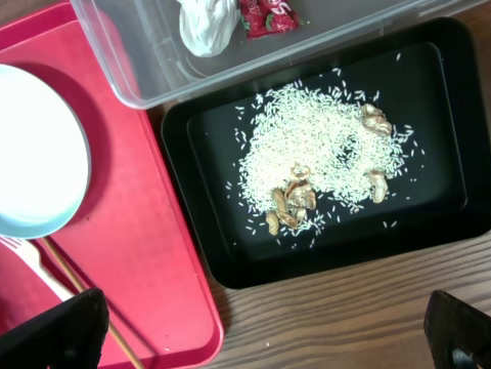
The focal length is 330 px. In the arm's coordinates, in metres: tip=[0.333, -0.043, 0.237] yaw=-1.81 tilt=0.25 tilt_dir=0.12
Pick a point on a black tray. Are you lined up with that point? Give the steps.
Black tray: at (427, 82)
Spot straight below the gripper: (288, 171)
Offset right in the picture ~ 0.124 m
Offset up in the picture ~ 0.086 m
Picture right, in the arm's axes = (cos(yaw), sin(yaw)) = (cos(-1.81), sin(-1.81)) = (-0.237, -0.972)
Picture up, in the arm's axes = (-sin(yaw), cos(yaw)) = (0.972, -0.237)
Move = offset right * picture right + offset up * picture up = 0.124 * (-0.237, -0.972) + 0.086 * (0.972, -0.237) = (0.054, -0.141) m
New position = tip + move = (0.333, -0.043) + (0.054, -0.141) = (0.387, -0.184) m
Length of the move = sqrt(0.054**2 + (-0.141)**2) = 0.151 m
Lined up (within 0.02 m)? 0.151 >= 0.02, so no
